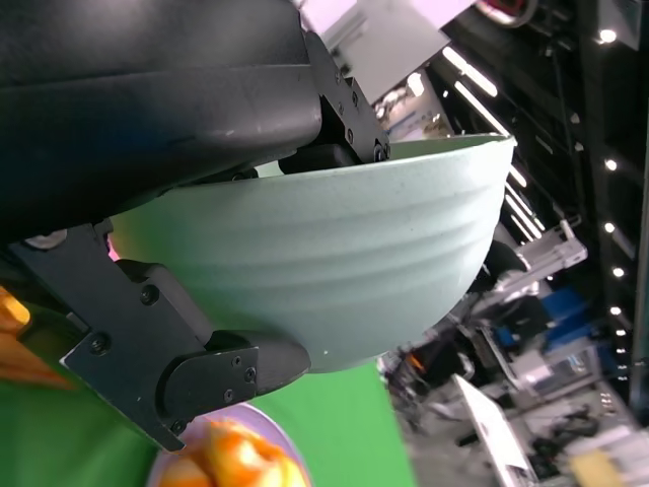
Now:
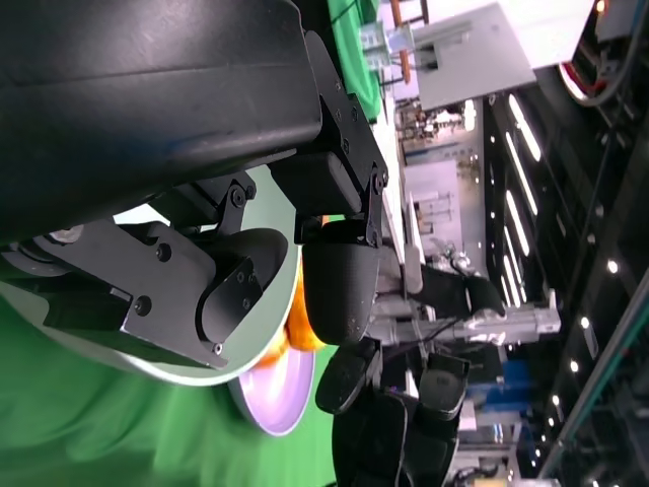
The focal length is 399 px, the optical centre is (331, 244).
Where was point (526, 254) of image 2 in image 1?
[525, 185]
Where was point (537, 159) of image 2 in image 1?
[495, 95]
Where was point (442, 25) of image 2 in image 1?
[337, 28]
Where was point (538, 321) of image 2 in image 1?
[563, 256]
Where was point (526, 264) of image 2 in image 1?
[529, 195]
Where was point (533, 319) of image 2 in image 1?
[557, 256]
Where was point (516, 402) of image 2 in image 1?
[578, 328]
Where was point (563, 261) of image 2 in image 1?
[562, 178]
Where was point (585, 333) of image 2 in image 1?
[614, 237]
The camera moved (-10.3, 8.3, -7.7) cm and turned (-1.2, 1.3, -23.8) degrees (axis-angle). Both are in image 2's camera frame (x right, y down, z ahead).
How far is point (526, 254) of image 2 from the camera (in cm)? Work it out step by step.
Same point in image 1: (525, 185)
Lens distortion: small
With the camera's turn undone = (525, 185) rotated by (1.2, -1.3, 23.8) degrees = (523, 258)
Shift in y = 258 - 254 = 4 px, too small to triangulate
Depth by eye ~ 573.3 cm
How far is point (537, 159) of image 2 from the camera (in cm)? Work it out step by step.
Same point in image 1: (495, 95)
Lens distortion: small
With the camera's turn undone = (495, 95) rotated by (1.2, -1.3, 23.8) degrees = (533, 164)
Shift in y = 164 - 159 = 5 px, too small to triangulate
Depth by eye ~ 522.5 cm
